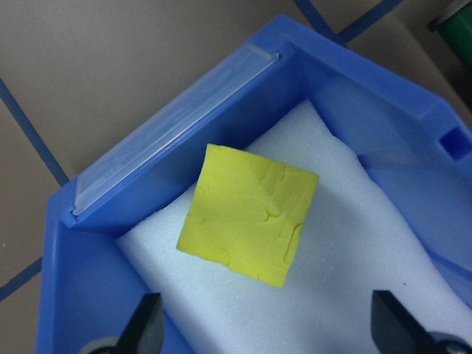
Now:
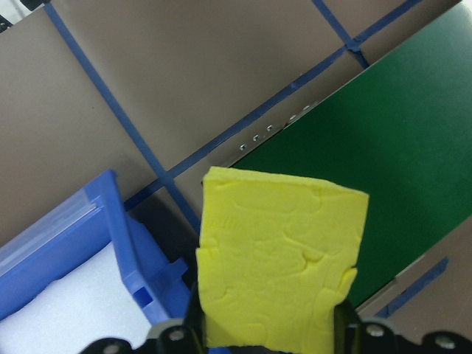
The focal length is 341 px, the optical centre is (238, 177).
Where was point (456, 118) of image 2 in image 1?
out of view
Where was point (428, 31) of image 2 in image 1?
out of view
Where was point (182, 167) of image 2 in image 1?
[359, 27]
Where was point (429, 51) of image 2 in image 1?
out of view
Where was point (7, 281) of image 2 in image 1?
[161, 162]
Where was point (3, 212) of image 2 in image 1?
[126, 93]
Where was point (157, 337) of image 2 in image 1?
on the gripper
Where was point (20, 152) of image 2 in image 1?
[141, 15]
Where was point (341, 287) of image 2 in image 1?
moved
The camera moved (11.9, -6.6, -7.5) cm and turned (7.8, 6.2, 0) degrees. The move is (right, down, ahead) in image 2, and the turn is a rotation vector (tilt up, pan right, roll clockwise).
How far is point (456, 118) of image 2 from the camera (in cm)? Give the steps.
Match in image 1: out of view, so can't triangulate
Estimated depth: about 28.3 cm
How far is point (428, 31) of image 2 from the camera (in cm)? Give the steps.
Match in image 1: out of view, so can't triangulate
Estimated depth: about 29.3 cm
